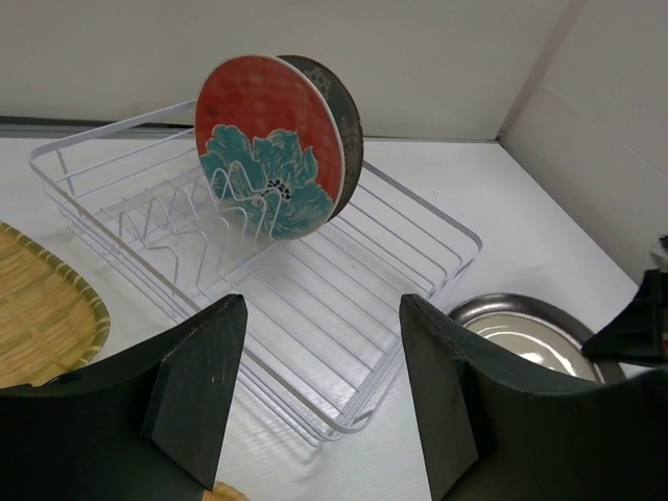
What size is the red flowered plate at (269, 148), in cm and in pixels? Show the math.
Actual size ≈ 20.8 cm
Opposite edges: (229, 59), (309, 233)
Apparent size = sqrt((309 - 229)^2 + (233 - 59)^2) = 192 px
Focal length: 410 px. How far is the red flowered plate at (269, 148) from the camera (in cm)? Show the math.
Distance = focal length * actual size / apparent size = 410 * 20.8 / 192 = 44.4 cm
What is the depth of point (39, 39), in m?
0.51
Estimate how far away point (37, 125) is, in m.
0.58
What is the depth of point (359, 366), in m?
0.46
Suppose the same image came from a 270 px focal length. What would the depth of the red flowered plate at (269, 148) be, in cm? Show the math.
Distance = focal length * actual size / apparent size = 270 * 20.8 / 192 = 29.2 cm
